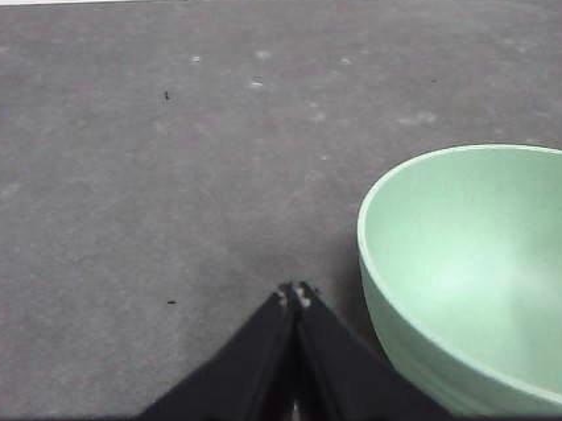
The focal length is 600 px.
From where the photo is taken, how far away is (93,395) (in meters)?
0.26

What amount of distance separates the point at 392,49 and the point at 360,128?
18.2cm

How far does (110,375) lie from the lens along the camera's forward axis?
270 mm

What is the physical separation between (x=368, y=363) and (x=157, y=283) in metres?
0.24

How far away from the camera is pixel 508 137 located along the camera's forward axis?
1.470 ft

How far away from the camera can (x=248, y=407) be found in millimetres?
83

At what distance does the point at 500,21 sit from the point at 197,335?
55.3 centimetres

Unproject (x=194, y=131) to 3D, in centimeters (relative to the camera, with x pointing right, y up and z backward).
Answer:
(-6.6, 6.1, -45.7)

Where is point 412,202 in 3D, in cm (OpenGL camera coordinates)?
(6.0, 0.4, -27.4)

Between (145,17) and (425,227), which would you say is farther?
(145,17)

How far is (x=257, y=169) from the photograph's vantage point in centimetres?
41.1

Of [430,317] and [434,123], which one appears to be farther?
[434,123]

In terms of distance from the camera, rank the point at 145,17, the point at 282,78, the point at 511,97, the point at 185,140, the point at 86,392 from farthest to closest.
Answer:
the point at 145,17
the point at 282,78
the point at 511,97
the point at 185,140
the point at 86,392

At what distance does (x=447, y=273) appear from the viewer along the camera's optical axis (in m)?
0.29

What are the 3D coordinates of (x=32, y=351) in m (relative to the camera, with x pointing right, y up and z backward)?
(-0.113, -0.064, -0.281)

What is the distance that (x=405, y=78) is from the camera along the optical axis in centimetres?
54.2

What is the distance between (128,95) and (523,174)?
13.53 inches

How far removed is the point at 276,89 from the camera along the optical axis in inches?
20.60

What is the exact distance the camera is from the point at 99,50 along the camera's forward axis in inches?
23.58

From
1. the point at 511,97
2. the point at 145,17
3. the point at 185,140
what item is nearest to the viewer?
the point at 185,140

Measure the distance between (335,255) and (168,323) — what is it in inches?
3.91

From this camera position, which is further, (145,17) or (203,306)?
(145,17)

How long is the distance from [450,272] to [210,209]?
15.3 centimetres
